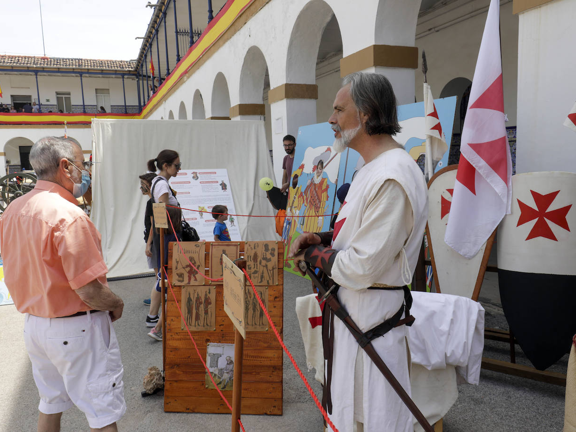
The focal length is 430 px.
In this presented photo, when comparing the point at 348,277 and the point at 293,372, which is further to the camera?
the point at 293,372

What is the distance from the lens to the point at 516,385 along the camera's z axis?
279 centimetres

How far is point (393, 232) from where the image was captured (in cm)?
130

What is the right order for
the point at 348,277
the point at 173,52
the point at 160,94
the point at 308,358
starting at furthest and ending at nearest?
the point at 173,52 → the point at 160,94 → the point at 308,358 → the point at 348,277

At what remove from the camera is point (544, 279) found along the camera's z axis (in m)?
2.41

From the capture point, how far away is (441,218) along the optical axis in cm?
304

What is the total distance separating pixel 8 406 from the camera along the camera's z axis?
2.79 metres

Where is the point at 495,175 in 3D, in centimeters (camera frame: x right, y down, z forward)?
(127, -25, 264)

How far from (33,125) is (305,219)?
2712 cm

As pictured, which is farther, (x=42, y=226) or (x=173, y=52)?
(x=173, y=52)

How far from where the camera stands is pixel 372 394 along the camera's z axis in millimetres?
1408

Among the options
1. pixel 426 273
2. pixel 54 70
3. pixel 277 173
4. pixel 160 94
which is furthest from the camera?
pixel 54 70

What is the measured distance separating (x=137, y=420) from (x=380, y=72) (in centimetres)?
389

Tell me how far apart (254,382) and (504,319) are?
8.29ft

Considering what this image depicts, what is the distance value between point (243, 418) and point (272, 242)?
1.06 metres

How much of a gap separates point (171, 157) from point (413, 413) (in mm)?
3255

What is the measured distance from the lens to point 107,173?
20.8ft

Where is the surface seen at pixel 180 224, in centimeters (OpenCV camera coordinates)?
(-95, 8, 384)

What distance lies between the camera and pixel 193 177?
6887mm

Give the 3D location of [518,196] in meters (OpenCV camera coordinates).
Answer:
(1.37, -0.11, 2.56)

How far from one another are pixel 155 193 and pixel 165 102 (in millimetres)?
16011

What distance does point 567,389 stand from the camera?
1763mm

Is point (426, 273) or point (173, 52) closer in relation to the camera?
point (426, 273)
